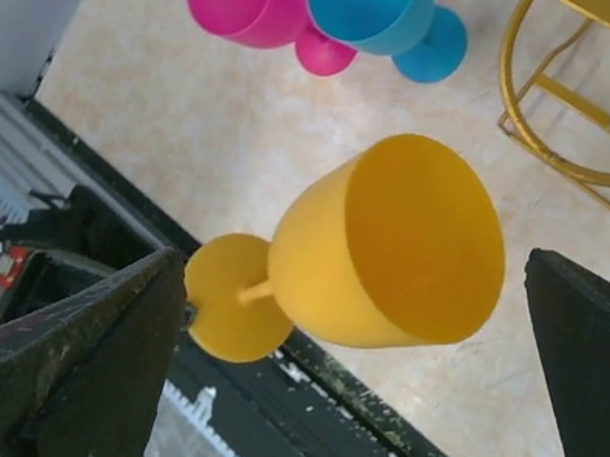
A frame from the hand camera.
Operator: From where the camera stands, is pixel (185, 91) or pixel (407, 65) closer?
Robot: pixel (407, 65)
Operator: Say whether pixel (45, 290) is located less than 70 cm from the camera that shot this.
Robot: Yes.
Operator: How far off is pixel (153, 313) from whoever took this picture (centimeters)?
Robot: 13.1
Operator: Pixel (45, 290) is how far from pixel (87, 403) (centimeters)?
Robot: 24.7
Operator: What depth would a depth sensor at the camera report for pixel (160, 426) (centimeters)?
Robot: 69.6
Operator: how far is it pixel (319, 302) to pixel (185, 91)
Report lengths in centimeters.
Robot: 52.1
